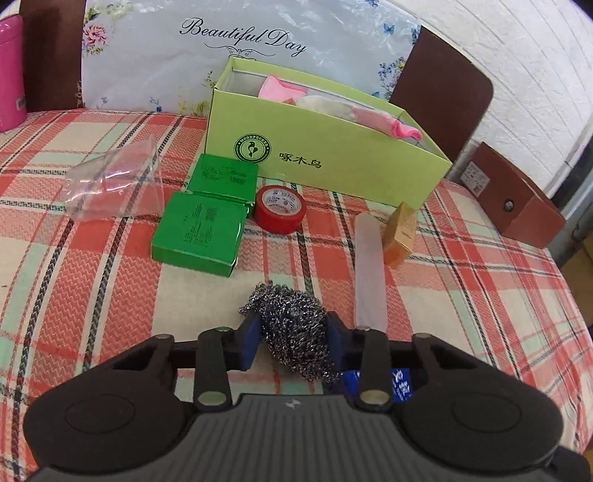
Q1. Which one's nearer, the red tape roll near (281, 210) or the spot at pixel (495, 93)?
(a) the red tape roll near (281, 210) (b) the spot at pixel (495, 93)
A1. a

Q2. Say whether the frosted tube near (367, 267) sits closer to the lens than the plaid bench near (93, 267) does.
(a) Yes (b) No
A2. b

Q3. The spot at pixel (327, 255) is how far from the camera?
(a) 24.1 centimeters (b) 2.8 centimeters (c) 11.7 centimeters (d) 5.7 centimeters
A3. a

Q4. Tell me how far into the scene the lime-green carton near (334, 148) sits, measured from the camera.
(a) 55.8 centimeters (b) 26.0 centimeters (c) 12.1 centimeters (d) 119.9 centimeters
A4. b

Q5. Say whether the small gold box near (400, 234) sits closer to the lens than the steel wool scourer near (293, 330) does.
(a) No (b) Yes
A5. a

